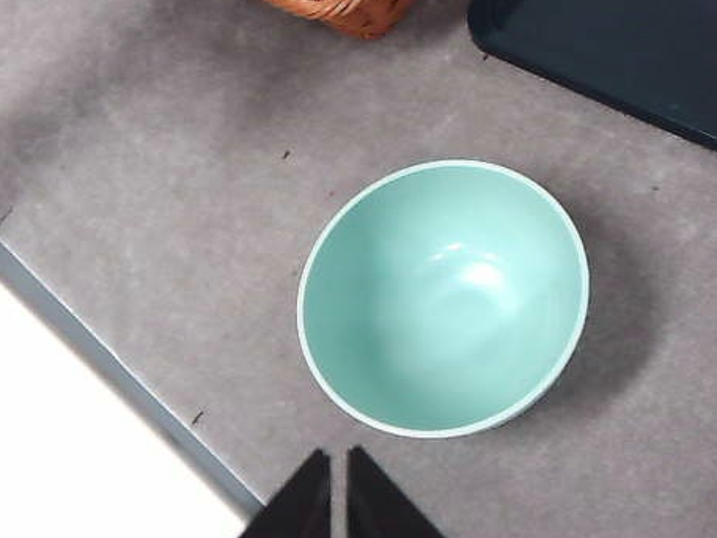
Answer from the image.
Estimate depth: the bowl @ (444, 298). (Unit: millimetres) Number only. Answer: 337
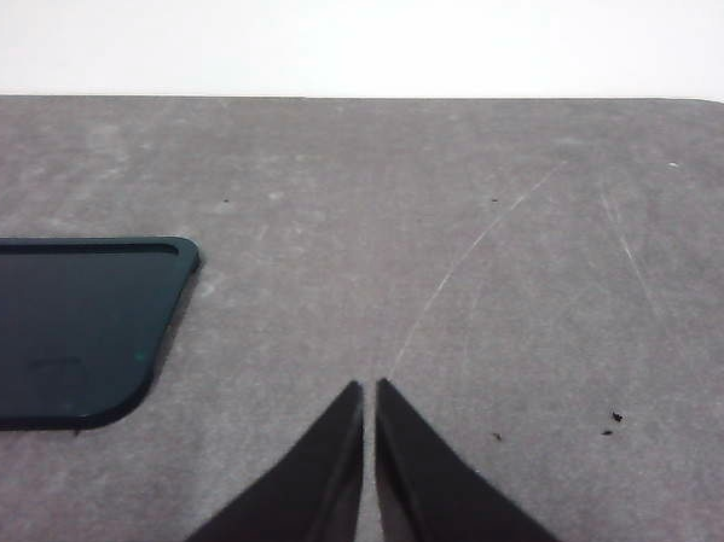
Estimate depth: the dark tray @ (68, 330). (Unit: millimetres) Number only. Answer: 308
